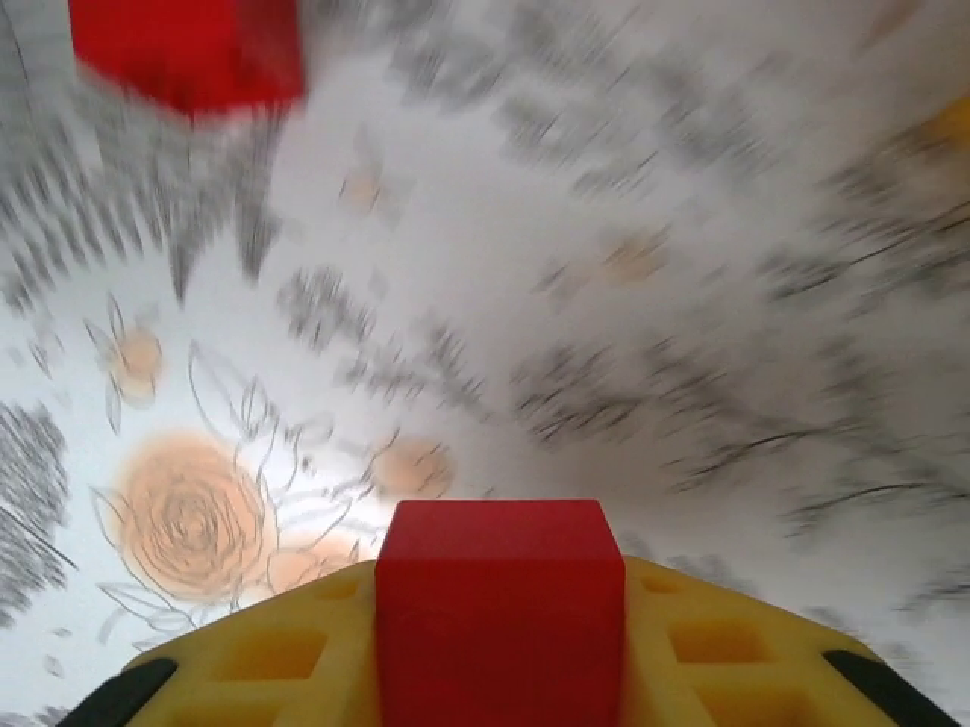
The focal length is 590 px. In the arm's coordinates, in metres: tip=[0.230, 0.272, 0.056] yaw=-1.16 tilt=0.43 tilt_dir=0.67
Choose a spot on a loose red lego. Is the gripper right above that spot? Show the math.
Loose red lego: at (190, 55)
Spot straight below the gripper: (497, 588)
Offset right in the picture ~ -0.056 m
Offset up in the picture ~ 0.093 m
Picture right, in the arm's axes = (cos(yaw), sin(yaw)) = (cos(-1.16), sin(-1.16)) = (0.399, -0.917)
Picture up, in the arm's axes = (-sin(yaw), cos(yaw)) = (0.917, 0.399)
Move = offset right * picture right + offset up * picture up = -0.056 * (0.399, -0.917) + 0.093 * (0.917, 0.399) = (0.063, 0.088) m
Goal = tip + move = (0.230, 0.272) + (0.063, 0.088) = (0.293, 0.360) m
Distance to move = sqrt(0.063**2 + 0.088**2) = 0.108 m
Lined up (within 0.02 m)? 0.108 >= 0.02, so no
